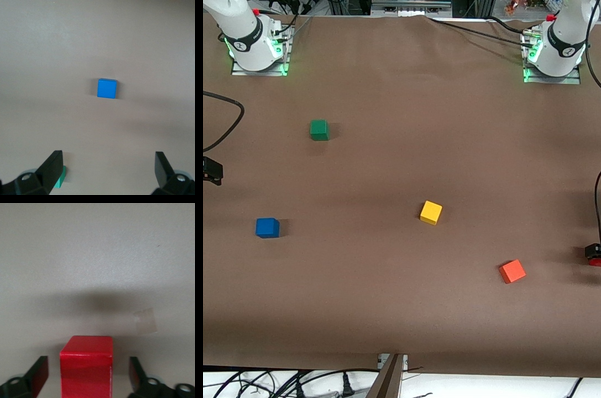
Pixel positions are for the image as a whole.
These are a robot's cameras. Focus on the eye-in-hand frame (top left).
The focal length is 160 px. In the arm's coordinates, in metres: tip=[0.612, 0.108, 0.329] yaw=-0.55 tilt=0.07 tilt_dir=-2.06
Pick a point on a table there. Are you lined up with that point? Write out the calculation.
Table there: at (107, 169)
Where the gripper would land: (115, 97)
Gap right in the picture: about -0.034 m
Gap up in the picture: about -0.257 m
Picture right, in the arm's axes = (cos(yaw), sin(yaw)) = (cos(-0.55), sin(-0.55)) = (0.853, -0.523)
Picture up, in the arm's axes = (-sin(yaw), cos(yaw)) = (0.523, 0.853)
Move = gap right * picture right + gap up * picture up = -0.034 * (0.853, -0.523) + (-0.257) * (0.523, 0.853) = (-0.163, -0.201) m
Goal = tip + move = (0.612, 0.108) + (-0.163, -0.201) = (0.449, -0.093) m
Distance to move = sqrt((-0.163)^2 + (-0.201)^2) = 0.259 m
Lined up (within 0.02 m)? 0.259 >= 0.02, so no
